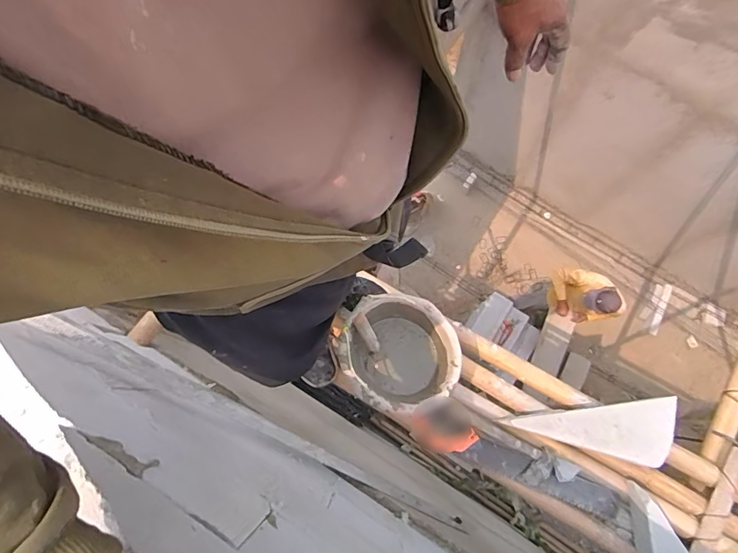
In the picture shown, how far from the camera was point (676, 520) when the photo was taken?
46.69 inches

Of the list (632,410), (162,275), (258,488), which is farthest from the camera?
(632,410)

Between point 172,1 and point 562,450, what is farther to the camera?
point 562,450

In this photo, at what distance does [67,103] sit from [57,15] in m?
0.03

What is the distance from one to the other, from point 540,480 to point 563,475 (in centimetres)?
6.1

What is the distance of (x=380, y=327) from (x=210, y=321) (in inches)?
29.85

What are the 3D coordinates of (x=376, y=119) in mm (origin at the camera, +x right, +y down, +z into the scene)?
(4, -96, 277)

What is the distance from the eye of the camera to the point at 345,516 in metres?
0.93

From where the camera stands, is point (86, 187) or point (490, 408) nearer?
point (86, 187)

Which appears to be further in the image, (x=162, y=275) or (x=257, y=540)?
(x=257, y=540)

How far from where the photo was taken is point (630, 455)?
3.745ft

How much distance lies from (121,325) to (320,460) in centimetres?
77.3

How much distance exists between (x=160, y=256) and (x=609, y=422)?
127.7 cm

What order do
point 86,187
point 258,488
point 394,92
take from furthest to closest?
point 258,488
point 394,92
point 86,187

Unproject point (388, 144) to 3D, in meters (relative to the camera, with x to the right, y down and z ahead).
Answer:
(0.013, -0.087, 0.298)

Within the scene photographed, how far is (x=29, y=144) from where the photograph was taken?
4.72 inches

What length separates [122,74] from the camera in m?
0.15

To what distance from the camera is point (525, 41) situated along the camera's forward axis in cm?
50.2

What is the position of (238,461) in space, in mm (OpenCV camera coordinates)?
(-234, 332, 814)

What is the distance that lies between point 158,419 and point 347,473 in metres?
0.65

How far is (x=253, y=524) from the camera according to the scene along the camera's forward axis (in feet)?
1.99

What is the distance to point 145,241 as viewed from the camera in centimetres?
19.4

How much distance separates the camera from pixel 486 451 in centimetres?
121.1
